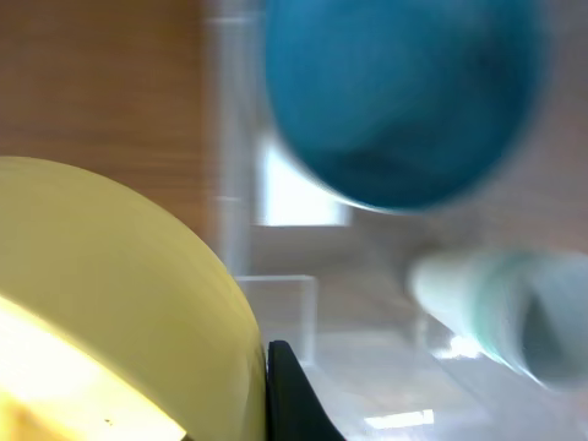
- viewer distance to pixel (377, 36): 12 inches
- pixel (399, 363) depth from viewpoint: 14 inches
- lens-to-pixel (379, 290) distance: 14 inches
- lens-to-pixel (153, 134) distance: 12 inches
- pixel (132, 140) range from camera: 12 inches
